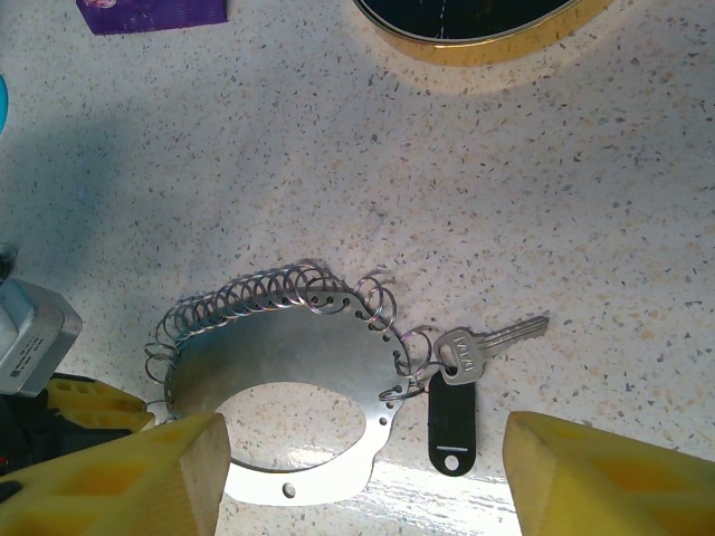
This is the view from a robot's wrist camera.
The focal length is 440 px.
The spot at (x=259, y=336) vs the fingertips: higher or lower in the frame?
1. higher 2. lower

1. higher

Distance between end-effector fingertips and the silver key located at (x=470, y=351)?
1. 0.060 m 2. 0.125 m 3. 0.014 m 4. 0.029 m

2. 0.125 m

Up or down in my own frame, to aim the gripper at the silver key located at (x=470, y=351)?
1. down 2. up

1. down

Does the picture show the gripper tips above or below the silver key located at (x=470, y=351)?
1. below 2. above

1. below

